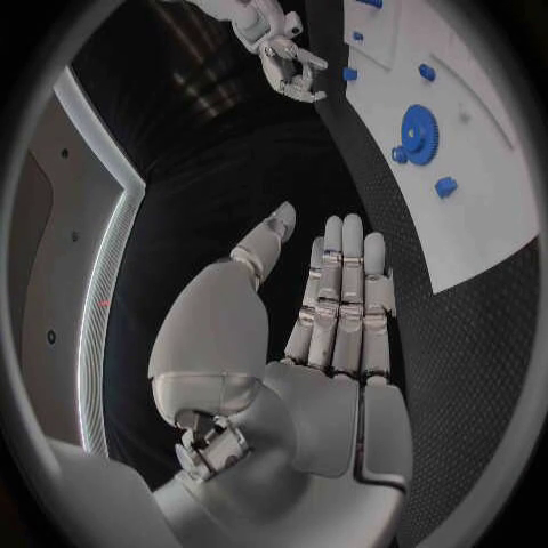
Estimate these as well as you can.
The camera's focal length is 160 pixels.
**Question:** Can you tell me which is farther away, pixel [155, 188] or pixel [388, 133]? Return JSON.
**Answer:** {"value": "pixel [155, 188]"}

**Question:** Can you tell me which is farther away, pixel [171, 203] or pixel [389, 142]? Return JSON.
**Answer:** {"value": "pixel [171, 203]"}

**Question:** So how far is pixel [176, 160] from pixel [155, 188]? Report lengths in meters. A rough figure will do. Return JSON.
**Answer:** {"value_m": 0.3}

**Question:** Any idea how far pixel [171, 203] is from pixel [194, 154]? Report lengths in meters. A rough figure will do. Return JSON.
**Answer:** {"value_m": 0.6}

